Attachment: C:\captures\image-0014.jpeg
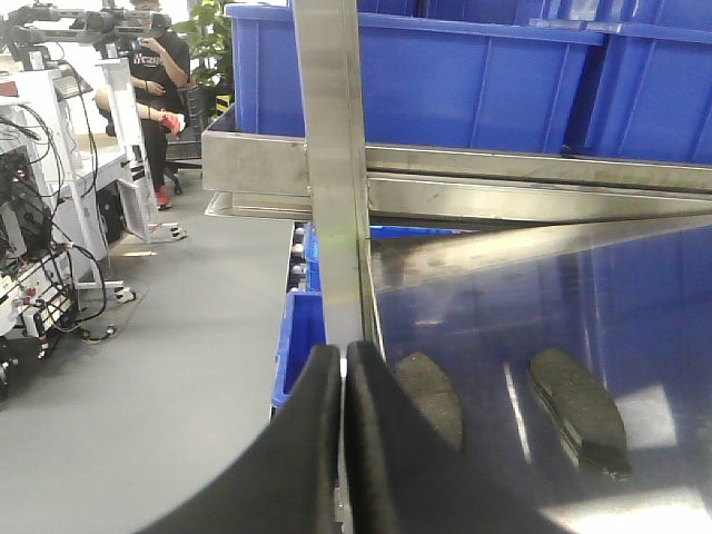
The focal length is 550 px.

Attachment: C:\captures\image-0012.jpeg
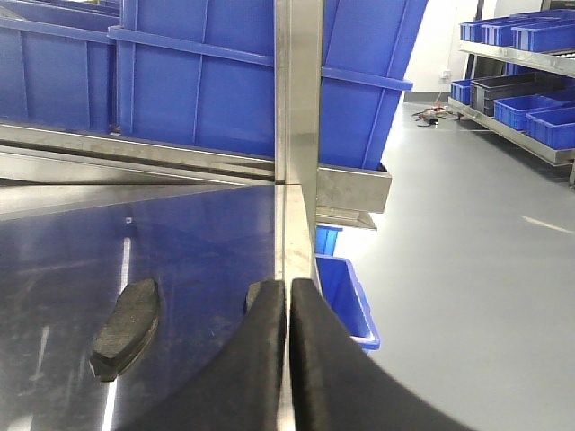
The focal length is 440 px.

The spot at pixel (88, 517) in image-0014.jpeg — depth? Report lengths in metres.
1.21

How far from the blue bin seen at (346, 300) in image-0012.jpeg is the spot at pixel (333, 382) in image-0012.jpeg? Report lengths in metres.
1.11

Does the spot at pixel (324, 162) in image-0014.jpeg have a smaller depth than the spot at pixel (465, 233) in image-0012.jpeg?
yes

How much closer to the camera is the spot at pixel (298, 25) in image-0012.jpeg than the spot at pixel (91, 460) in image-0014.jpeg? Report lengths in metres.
0.82

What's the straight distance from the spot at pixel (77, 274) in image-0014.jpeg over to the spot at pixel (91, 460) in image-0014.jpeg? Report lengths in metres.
0.89

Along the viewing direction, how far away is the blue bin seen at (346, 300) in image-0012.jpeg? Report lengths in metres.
1.15

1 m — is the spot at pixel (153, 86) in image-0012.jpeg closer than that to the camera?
yes

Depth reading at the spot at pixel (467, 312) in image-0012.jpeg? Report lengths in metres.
1.63

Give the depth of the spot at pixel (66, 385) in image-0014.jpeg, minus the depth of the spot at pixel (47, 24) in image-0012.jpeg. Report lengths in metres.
1.02

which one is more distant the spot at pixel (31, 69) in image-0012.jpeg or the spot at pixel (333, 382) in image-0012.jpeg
spot at pixel (31, 69) in image-0012.jpeg

